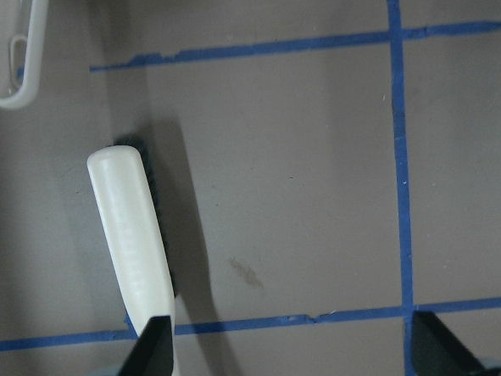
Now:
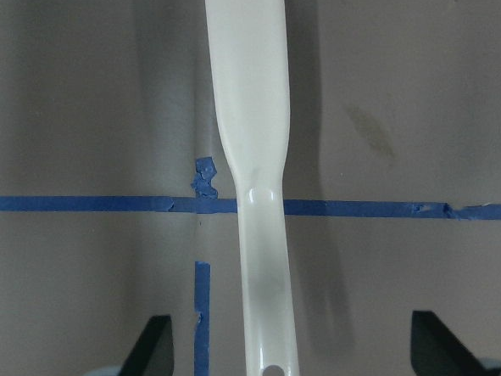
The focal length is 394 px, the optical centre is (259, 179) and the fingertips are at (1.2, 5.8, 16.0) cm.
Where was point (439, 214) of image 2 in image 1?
[302, 321]
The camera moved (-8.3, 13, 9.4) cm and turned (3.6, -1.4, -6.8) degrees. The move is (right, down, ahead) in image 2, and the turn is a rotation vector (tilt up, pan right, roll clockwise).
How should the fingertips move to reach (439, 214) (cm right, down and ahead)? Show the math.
In image 1: (302, 321)
Lens distortion: small
Without the rotation = (302, 321) rotated by (-3.6, 1.4, 6.8) degrees = (294, 355)
Shift in x = 294 − 439 = -145 px
Pixels from centre = 294 − 259 = 35 px
Depth = (focal length × move right − pixels from centre × move ahead) ÷ shift = (394 × (-8.3) − 35 × 9.4) ÷ (-145) = (-3270.2 − 329) ÷ (-145) = -3599.2 ÷ (-145) = 24.8 cm
Right of the camera = (x − centre x) × depth ÷ focal length = (439 − 259) × 24.8 ÷ 394 = 11.3 cm
Down from the camera = (y − centre y) × depth ÷ focal length = (214 − 179) × 24.8 ÷ 394 = 2.2 cm
Offset = (right, down, depth) − fingertips = (11.3, 2.2, 24.8) − (1.2, 5.8, 16.0) = (10.1, -3.6, 8.8) cm
Between the fingers? no
